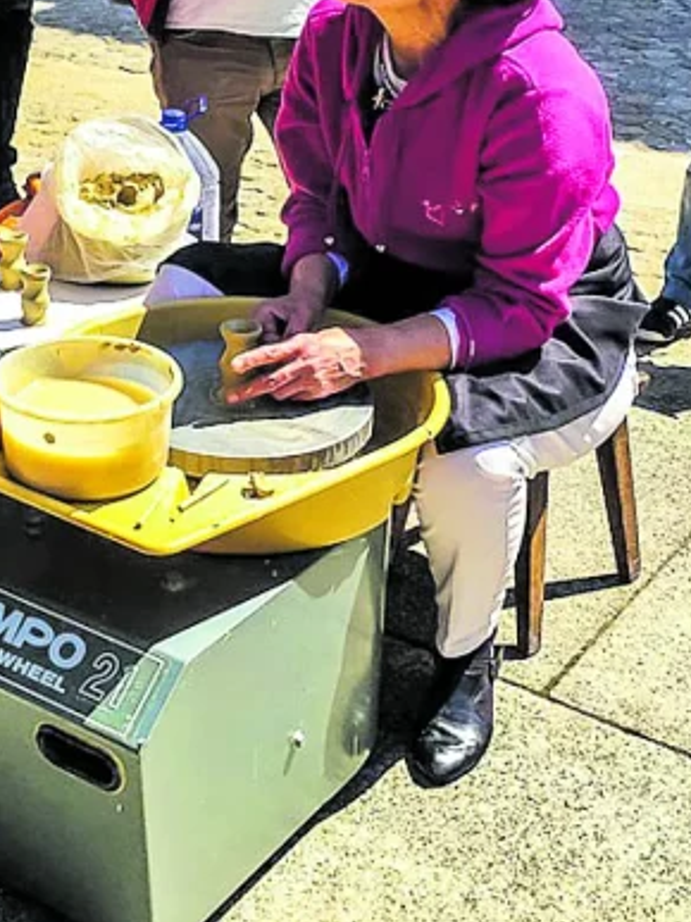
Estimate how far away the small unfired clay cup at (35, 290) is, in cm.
310.0
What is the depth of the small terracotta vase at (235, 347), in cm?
242.2
